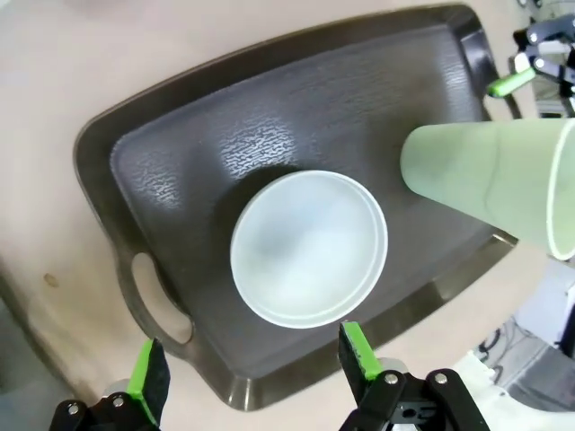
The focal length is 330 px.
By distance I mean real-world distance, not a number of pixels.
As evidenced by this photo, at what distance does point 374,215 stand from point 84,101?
23.5 cm

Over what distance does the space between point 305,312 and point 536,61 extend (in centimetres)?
25.3

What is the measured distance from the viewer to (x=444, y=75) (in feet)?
0.90

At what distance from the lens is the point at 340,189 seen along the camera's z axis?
0.23 m

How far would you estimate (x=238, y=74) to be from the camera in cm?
22.1

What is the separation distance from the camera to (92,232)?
0.755 feet

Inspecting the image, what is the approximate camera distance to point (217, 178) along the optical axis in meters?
0.24

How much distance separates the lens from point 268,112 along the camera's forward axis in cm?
24.1

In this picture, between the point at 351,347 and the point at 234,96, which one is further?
the point at 234,96

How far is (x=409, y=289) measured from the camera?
0.32 metres

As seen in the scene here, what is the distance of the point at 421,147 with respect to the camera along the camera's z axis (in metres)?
0.25

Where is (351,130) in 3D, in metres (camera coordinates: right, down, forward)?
(0.060, -0.077, 0.262)

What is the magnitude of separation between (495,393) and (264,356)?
45.3 centimetres

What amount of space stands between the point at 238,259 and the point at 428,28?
0.915 ft

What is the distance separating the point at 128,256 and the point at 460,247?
33.3 cm

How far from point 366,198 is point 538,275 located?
1.390ft

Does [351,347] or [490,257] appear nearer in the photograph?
[351,347]

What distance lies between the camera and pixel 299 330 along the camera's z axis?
0.978ft

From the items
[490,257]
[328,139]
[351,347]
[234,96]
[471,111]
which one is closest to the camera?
[351,347]

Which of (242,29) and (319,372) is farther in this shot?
(319,372)

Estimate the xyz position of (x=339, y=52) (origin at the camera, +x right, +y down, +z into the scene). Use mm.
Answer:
(49, -142, 244)

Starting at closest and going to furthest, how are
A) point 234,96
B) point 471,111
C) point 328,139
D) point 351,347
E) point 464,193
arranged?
point 351,347
point 464,193
point 234,96
point 328,139
point 471,111

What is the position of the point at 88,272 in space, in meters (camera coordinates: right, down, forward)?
(-0.159, 0.041, 0.237)
